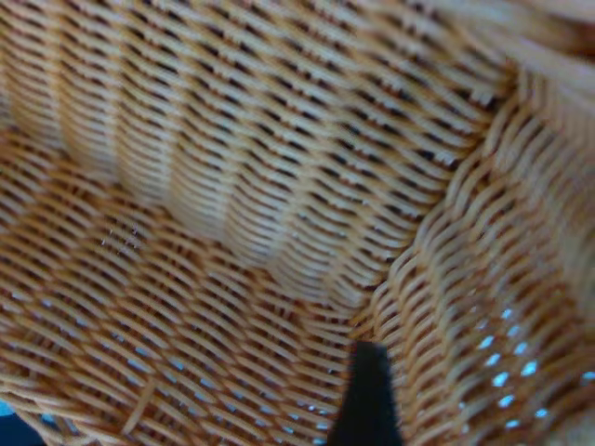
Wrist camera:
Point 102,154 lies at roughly 30.8 cm from the camera.
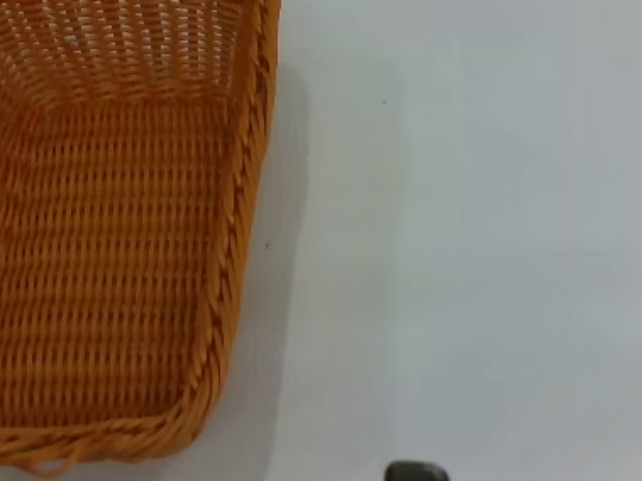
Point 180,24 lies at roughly 61.6 cm from the camera.
